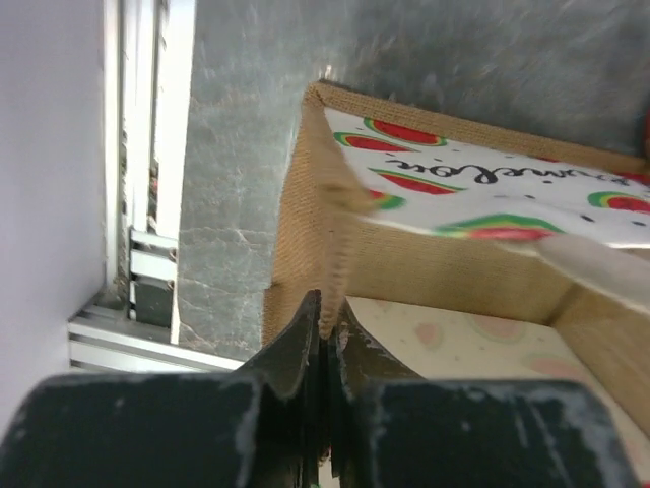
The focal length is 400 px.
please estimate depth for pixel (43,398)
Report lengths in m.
0.034

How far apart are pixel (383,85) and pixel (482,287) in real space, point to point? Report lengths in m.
0.151

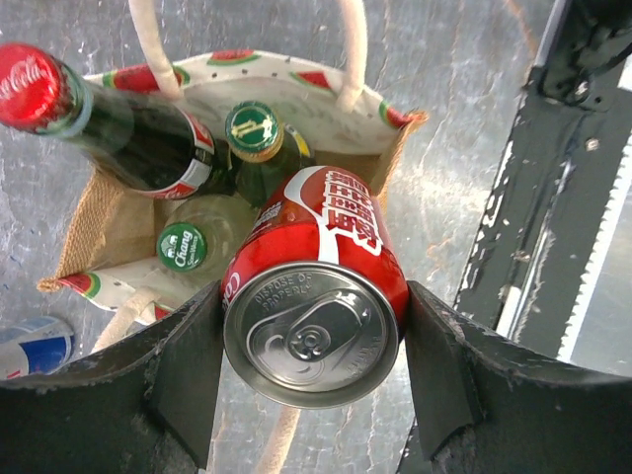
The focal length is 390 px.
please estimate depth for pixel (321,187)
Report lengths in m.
0.152

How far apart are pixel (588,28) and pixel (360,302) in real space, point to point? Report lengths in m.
0.407

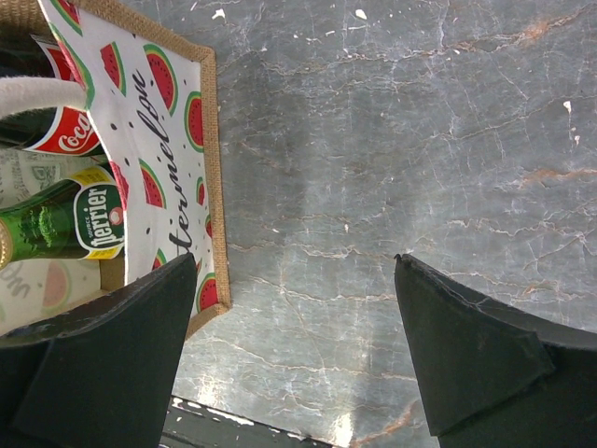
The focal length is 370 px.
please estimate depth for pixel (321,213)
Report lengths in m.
0.299

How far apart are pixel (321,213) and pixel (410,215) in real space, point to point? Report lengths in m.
0.071

